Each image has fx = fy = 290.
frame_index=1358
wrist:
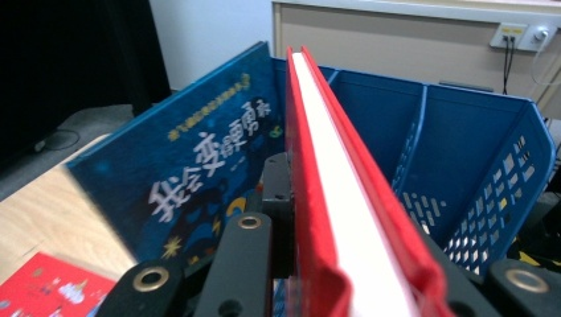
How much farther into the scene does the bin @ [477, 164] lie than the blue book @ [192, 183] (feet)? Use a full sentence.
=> The distance from the camera to the bin @ [477, 164] exceeds that to the blue book @ [192, 183] by 0.2 feet.
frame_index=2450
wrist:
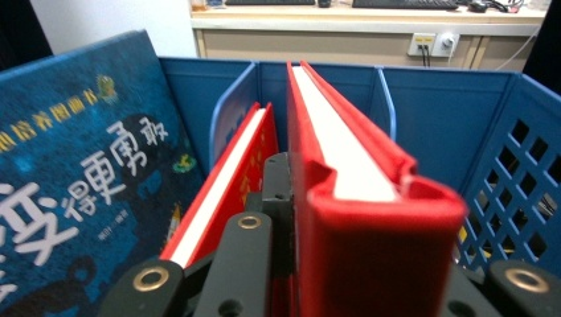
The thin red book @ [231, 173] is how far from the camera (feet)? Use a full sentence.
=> The scene depth at the thin red book @ [231, 173] is 0.4 feet.
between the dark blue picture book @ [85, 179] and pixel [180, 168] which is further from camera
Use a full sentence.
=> Seen from the camera, of the dark blue picture book @ [85, 179] and pixel [180, 168] the further one is pixel [180, 168].
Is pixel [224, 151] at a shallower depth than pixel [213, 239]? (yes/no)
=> No.
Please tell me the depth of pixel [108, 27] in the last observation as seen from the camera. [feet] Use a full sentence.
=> Pixel [108, 27] in the last observation has a depth from the camera of 4.3 feet.
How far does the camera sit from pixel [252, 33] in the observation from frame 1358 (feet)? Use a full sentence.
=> Pixel [252, 33] in the observation from frame 1358 lies at roughly 4.8 feet from the camera.
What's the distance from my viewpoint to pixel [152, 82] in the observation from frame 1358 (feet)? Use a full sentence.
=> The range from the camera to pixel [152, 82] in the observation from frame 1358 is 5.2 feet.
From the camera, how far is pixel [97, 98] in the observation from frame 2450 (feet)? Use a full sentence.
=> As far as I can tell, pixel [97, 98] in the observation from frame 2450 is 0.5 feet from the camera.
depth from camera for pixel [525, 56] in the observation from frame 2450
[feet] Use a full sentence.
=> Pixel [525, 56] in the observation from frame 2450 appears at a camera distance of 3.7 feet.
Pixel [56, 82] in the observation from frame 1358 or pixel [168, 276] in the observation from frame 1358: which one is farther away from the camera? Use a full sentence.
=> Of the pair pixel [56, 82] in the observation from frame 1358 and pixel [168, 276] in the observation from frame 1358, the one farther out is pixel [56, 82] in the observation from frame 1358.
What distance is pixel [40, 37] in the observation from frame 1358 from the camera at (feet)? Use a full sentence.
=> The distance between the lens and pixel [40, 37] in the observation from frame 1358 is 4.3 feet.
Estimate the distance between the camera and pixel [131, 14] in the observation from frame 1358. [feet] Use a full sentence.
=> In camera coordinates, pixel [131, 14] in the observation from frame 1358 has a depth of 4.4 feet.
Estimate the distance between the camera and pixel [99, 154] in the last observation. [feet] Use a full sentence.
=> The photo places pixel [99, 154] in the last observation at a depth of 0.5 feet.
